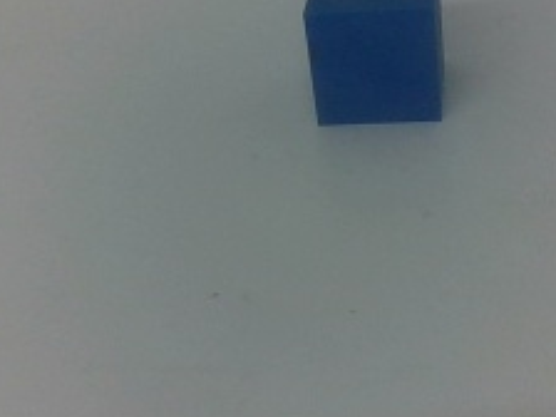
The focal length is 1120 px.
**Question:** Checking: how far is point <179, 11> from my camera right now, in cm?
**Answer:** It's roughly 55.3 centimetres from the lens.

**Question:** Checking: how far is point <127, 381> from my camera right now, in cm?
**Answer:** It's roughly 33.7 centimetres from the lens.

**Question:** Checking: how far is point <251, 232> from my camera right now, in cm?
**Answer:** It's roughly 39.1 centimetres from the lens.

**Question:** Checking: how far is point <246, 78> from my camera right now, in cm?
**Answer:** It's roughly 48.4 centimetres from the lens.

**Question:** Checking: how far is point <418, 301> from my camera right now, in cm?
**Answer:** It's roughly 34.9 centimetres from the lens.

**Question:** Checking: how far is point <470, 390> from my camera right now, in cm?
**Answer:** It's roughly 31.5 centimetres from the lens.

